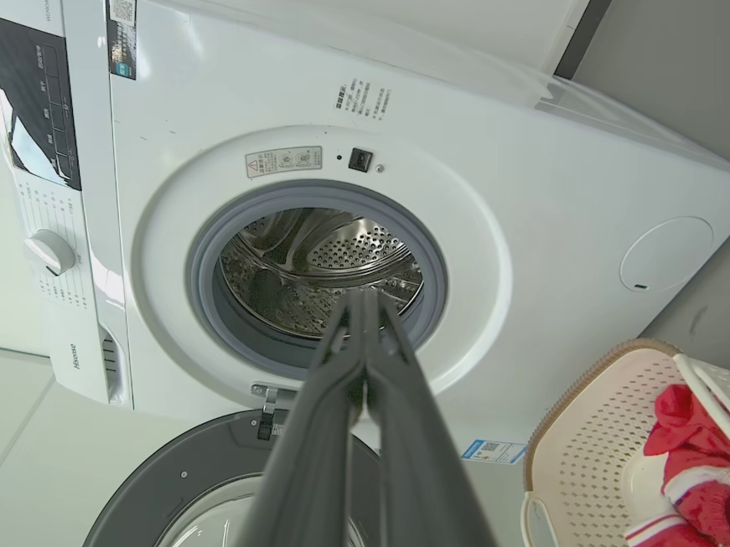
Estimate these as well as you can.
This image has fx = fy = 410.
Q1. Say the depth of the surface at (401, 123). In inches, please. Just the number.
A1. 15.7

Q2. Order the surface at (467, 155) and the surface at (308, 225) by distance to the camera: which is closest?
A2. surface at (467, 155)

Q3. how far apart the surface at (467, 155) and the surface at (308, 225)
In inches, please. Just the number.
A3. 21.7

Q4. Pick the nearer of the surface at (157, 291) and the surface at (41, 426).
A4. surface at (157, 291)

Q5. Work out which of the surface at (369, 205) and the surface at (572, 314) is closer to the camera.
A5. surface at (369, 205)

Q6. Estimate the distance that separates the surface at (572, 314) and the surface at (401, 123). In inches, please. Just the number.
A6. 13.9

Q7. Kindly provide the distance between the surface at (41, 426) and the surface at (157, 291). In inches, please. Just the number.
A7. 51.9

